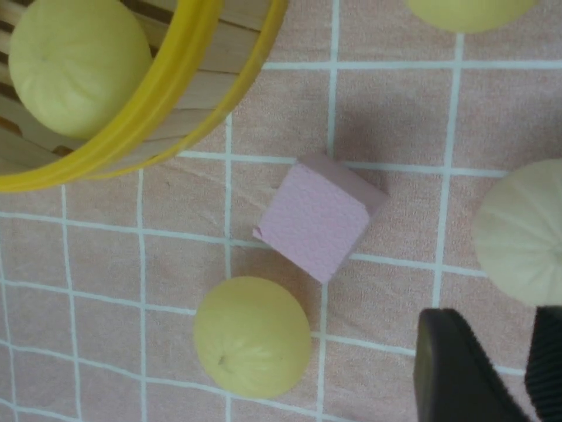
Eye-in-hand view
Along the camera's viewing axis, the loose off-white bun located at x=558, y=231 is seventeen centimetres out.
The depth of pixel x=101, y=190 is twenty-seven centimetres.
From the lens, pixel x=211, y=298 is about twenty-three centimetres away.
Pixel x=555, y=228 has a depth from the camera of seventeen centimetres.
The 3D distance between pixel x=47, y=50 and the loose off-white bun located at x=558, y=231 comes to eighteen centimetres.
Going straight from pixel x=129, y=303 to pixel x=101, y=190 covers six centimetres.
From the lens, pixel x=129, y=303 is about twenty-eight centimetres away.
The depth at pixel x=47, y=50 is nineteen centimetres.
